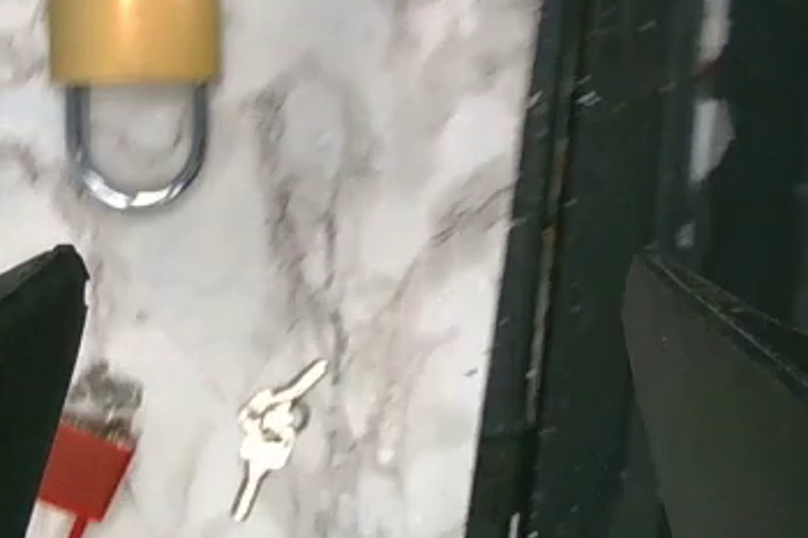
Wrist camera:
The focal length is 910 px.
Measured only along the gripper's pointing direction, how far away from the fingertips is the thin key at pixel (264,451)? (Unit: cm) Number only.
6.7
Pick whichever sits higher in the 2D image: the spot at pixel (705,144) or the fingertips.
The spot at pixel (705,144)
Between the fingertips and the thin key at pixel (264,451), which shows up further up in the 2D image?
The fingertips
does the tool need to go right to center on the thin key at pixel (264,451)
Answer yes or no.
No
